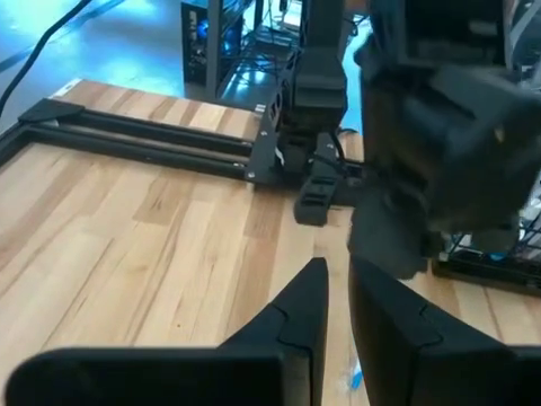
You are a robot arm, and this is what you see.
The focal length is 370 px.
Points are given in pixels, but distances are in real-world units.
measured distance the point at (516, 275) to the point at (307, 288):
18 inches
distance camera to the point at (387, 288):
3 inches
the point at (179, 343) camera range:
14 inches
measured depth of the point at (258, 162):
20 inches
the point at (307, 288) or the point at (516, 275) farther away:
the point at (516, 275)
